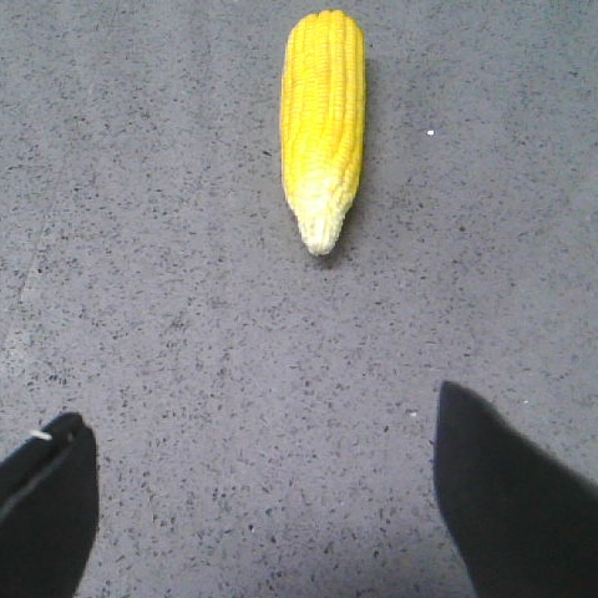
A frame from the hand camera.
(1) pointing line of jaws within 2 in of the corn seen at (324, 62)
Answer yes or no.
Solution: No.
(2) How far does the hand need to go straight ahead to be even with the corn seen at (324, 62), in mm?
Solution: 288 mm.
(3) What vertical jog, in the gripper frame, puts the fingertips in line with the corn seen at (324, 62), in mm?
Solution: 66 mm up.
